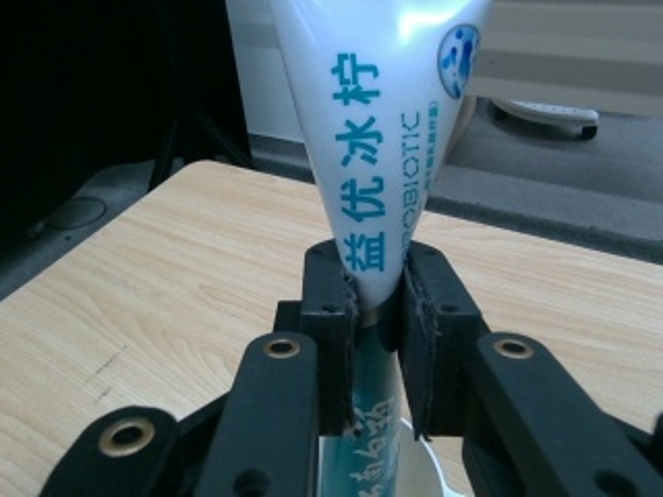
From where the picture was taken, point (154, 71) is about 54.2 inches away.
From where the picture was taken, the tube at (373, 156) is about 2.9 inches away.
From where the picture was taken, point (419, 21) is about 2.6 inches away.
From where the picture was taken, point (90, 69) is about 51.7 inches away.
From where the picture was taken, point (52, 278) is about 17.0 inches away.
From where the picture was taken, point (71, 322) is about 15.2 inches away.
